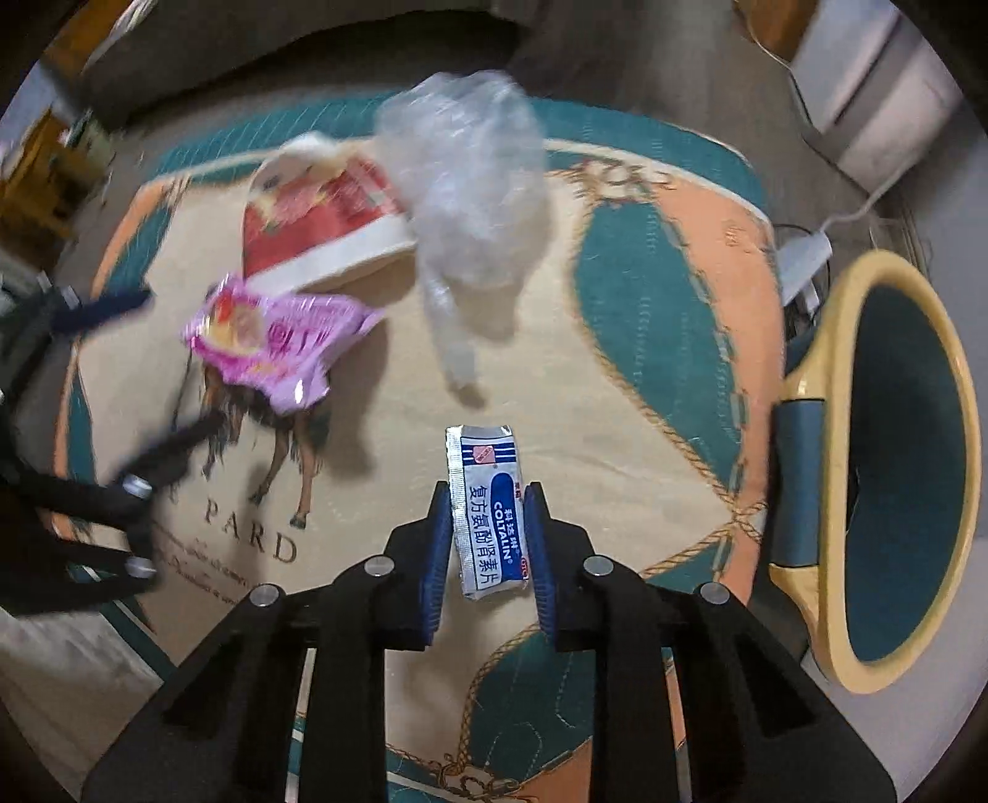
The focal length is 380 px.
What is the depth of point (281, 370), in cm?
13.3
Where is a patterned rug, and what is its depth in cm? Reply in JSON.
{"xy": [655, 297], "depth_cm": 14.9}
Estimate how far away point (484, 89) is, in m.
0.130
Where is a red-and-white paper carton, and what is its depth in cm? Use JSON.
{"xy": [322, 217], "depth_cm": 15.0}
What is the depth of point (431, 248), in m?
0.150
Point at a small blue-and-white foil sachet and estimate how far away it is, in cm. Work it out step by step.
Location: (488, 510)
Edges: (478, 426), (496, 592)
Span in the image = √((496 − 478)² + (592 − 426)²) = 167 px
Actual span ≈ 5.5 cm
Distance from the camera = focal length × actual span / span in the image = 380 × 5.5 / 167 = 12.5 cm
